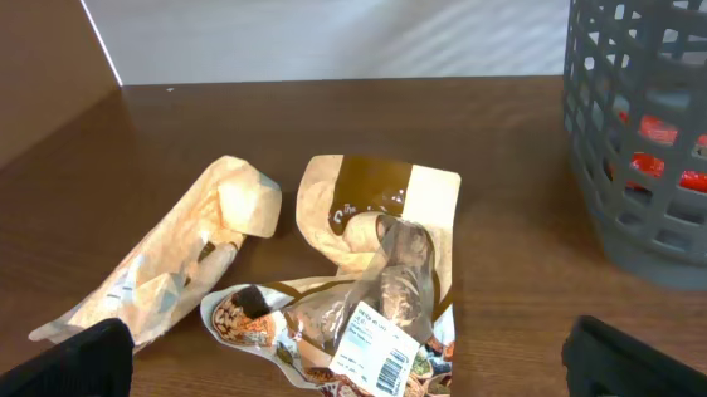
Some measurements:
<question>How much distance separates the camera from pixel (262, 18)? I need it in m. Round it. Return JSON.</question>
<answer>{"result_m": 0.59}</answer>
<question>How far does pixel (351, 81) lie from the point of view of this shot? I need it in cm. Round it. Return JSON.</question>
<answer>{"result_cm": 61}</answer>
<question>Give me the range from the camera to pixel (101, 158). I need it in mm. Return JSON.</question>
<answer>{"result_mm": 505}</answer>
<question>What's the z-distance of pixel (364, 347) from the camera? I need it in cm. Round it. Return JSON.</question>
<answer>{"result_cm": 22}</answer>
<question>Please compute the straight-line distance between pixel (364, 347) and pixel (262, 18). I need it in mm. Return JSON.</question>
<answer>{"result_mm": 521}</answer>
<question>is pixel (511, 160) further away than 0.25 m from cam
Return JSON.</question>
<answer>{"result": true}</answer>
